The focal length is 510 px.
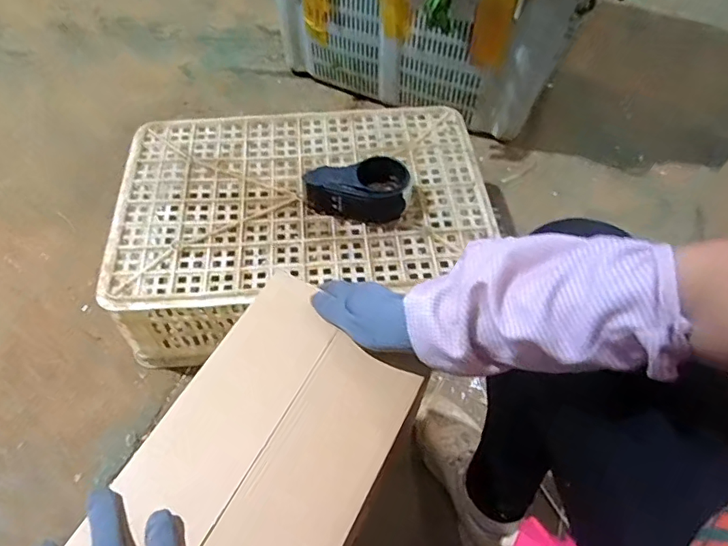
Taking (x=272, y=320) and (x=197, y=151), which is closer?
(x=272, y=320)

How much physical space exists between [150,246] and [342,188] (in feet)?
0.961

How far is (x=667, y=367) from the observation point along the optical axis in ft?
1.144

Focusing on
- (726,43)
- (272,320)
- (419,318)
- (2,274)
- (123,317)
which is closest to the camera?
(419,318)

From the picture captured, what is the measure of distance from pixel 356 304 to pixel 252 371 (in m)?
0.117

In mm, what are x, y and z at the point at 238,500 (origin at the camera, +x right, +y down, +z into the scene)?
(-106, 190, 421)

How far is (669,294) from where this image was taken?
1.102ft

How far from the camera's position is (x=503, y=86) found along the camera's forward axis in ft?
3.337

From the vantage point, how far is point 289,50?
1169mm

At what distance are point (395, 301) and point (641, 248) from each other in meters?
0.202

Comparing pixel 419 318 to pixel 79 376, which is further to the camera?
pixel 79 376

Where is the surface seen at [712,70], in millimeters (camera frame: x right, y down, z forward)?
(749, -438, 1181)

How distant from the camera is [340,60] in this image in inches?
44.01

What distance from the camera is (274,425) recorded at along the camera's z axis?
0.458m

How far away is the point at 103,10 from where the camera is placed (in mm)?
1350

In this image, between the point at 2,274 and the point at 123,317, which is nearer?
the point at 123,317

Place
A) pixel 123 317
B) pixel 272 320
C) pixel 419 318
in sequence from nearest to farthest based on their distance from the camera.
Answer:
pixel 419 318 < pixel 272 320 < pixel 123 317

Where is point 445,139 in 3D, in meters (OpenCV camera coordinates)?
(0.133, -0.221, 0.870)

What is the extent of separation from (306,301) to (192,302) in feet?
0.801

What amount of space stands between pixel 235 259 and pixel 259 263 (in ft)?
0.118

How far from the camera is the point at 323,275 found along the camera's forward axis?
2.342ft

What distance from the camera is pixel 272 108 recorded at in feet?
3.788

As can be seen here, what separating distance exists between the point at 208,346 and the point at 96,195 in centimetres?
45.9
